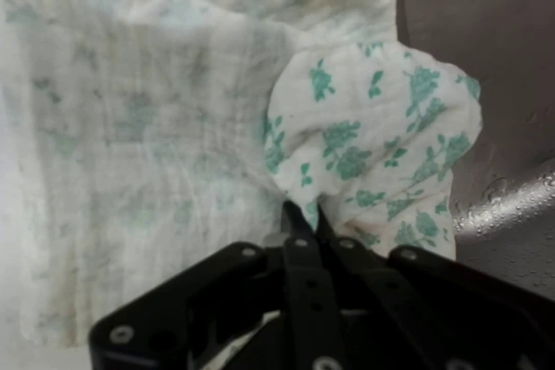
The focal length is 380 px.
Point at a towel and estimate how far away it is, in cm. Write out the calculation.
Pixel: (203, 109)
Opposite edges: (17, 174), (475, 135)
Size in pixels = sqrt((475 - 17)^2 + (174 - 135)^2) = 460 px
Physical size: about 19.2 cm
Depth = focal length * physical size / size in pixels = 380 * 19.2 / 460 = 15.9 cm
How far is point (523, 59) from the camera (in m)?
0.36
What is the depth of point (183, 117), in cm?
16.2
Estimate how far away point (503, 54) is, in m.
0.35
